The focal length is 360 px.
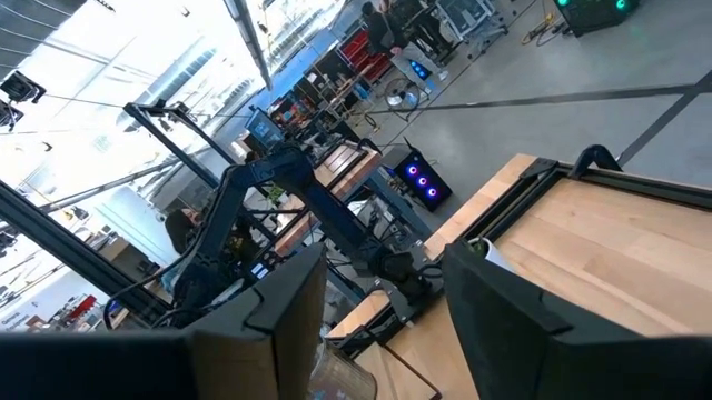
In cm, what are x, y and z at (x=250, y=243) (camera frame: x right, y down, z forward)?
(-62.2, 28.1, 216.9)

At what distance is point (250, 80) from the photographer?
15.693 feet

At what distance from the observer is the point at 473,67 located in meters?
5.132

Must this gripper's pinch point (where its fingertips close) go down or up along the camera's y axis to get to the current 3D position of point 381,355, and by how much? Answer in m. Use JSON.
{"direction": "down", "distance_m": 0.192}

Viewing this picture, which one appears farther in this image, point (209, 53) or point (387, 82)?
point (387, 82)

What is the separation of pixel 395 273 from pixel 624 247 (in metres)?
0.362

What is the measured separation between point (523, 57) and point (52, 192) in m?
5.349

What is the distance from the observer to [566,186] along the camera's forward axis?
0.679 m

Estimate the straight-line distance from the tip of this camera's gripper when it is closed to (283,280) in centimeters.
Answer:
4.0

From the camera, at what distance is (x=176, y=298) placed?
0.510 m

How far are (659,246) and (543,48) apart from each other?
3.962m

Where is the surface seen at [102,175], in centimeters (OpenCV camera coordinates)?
(-294.6, -25.9, 419.7)

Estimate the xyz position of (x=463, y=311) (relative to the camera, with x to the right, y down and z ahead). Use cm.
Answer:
(2.7, 2.9, 9.0)

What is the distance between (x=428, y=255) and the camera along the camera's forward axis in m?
0.837

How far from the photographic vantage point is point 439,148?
3.751 meters

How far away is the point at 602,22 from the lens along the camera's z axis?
304.3cm

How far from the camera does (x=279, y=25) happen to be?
15.724 feet

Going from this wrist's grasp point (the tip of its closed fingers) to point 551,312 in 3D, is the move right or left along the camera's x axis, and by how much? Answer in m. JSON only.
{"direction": "right", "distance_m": 0.025}

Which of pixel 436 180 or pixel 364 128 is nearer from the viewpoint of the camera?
pixel 436 180

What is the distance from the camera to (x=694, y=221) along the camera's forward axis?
0.458 m

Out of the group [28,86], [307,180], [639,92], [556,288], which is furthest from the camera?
[28,86]

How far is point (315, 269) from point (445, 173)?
10.695 ft

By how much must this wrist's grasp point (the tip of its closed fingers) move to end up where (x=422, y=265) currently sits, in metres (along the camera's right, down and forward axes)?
(0.130, 0.123, 0.643)

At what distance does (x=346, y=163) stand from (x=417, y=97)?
3.533 m

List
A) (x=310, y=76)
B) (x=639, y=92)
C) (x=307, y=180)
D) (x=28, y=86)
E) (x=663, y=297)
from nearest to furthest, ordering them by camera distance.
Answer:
(x=663, y=297) → (x=307, y=180) → (x=639, y=92) → (x=28, y=86) → (x=310, y=76)

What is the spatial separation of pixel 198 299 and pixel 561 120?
268.4 cm
